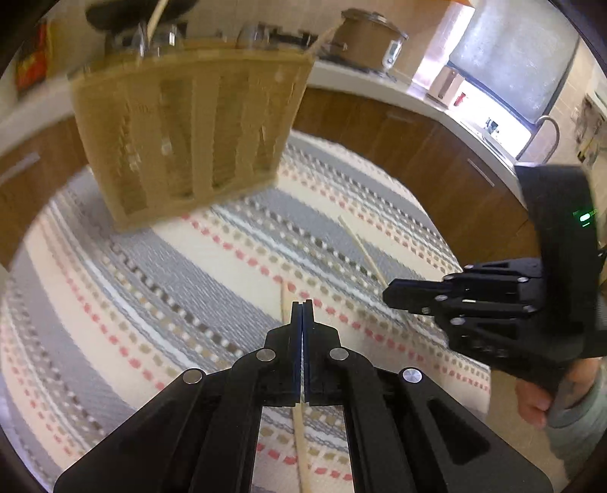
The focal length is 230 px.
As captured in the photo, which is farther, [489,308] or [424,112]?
[424,112]

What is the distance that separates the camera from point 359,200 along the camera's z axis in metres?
0.297

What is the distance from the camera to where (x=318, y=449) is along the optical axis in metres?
0.129

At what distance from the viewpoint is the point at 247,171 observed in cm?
22.7

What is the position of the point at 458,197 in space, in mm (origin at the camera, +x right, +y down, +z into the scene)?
(607, -213, 753)

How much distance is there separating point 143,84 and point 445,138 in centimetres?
95.3

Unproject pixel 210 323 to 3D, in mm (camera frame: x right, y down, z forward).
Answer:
(-72, 56, 164)

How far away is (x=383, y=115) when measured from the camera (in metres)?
0.589

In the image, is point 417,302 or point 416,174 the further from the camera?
point 416,174

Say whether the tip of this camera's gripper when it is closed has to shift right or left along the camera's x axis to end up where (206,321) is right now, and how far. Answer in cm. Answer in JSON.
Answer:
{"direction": "left", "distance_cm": 7.5}

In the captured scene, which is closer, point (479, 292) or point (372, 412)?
point (372, 412)

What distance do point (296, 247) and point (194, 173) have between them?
11.9cm

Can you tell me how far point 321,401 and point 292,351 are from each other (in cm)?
2.3

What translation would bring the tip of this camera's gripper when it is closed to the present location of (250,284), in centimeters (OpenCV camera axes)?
(-4.4, -0.7, 6.2)

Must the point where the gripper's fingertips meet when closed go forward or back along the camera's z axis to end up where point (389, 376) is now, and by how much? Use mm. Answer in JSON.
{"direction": "back", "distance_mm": 63}

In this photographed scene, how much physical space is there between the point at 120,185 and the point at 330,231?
21.3cm

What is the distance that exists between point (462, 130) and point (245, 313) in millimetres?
922

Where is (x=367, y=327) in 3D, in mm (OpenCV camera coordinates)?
(59, 70, 201)

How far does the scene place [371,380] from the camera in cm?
6.2

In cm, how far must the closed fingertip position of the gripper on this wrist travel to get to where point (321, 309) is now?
7.2

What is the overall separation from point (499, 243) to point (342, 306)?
84.4cm

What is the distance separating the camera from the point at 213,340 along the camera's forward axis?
0.518 feet

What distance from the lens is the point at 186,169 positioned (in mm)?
174

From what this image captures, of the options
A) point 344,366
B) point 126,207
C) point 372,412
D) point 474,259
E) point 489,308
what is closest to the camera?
point 372,412

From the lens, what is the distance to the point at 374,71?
0.657 m

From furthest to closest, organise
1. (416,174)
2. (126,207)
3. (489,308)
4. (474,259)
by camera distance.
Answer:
(416,174) → (474,259) → (126,207) → (489,308)

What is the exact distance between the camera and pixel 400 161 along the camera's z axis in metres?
0.872
